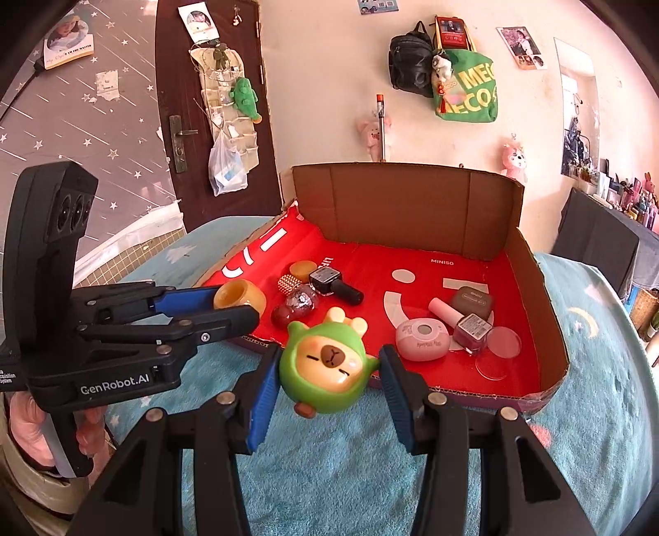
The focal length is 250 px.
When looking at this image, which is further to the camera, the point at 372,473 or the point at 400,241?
the point at 400,241

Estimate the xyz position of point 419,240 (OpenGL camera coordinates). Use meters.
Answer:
(0.139, 0.071, -0.371)

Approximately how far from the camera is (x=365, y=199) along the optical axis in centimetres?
36.9

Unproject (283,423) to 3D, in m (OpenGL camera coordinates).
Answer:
(-0.038, -0.113, -0.183)

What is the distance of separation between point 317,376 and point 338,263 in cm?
29.0

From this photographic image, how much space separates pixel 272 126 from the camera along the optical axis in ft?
4.318

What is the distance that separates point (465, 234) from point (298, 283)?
25.1 cm

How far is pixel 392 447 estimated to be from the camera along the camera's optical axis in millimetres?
158

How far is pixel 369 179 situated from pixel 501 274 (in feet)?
0.774

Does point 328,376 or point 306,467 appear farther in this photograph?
point 306,467

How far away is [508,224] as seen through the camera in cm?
29.1

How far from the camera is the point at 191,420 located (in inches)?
2.65

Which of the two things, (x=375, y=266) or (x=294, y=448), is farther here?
(x=375, y=266)

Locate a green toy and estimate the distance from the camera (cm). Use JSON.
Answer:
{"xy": [328, 367], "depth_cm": 9.6}

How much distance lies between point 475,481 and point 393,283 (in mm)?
249

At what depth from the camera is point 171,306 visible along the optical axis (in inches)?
5.90

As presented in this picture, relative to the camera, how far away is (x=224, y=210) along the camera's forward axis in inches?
44.59

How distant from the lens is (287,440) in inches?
6.70
